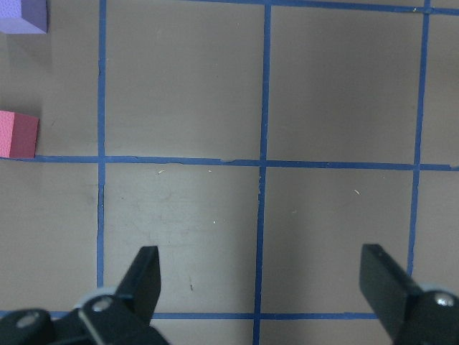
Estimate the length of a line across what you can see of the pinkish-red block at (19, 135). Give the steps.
Real span ≈ 5.9 cm
Edge pixels: (19, 113), (19, 157)
Span in the image = 157 - 113 = 44 px
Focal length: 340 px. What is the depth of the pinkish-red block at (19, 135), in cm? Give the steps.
Depth = focal length · real span / span in the image = 340 · 5.9 / 44 = 45.6 cm
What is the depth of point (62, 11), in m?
0.479
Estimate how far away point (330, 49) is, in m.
0.502
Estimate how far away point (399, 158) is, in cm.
51.8
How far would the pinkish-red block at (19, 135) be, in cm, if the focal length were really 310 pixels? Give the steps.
Depth = focal length · real span / span in the image = 310 · 5.9 / 44 = 41.6 cm
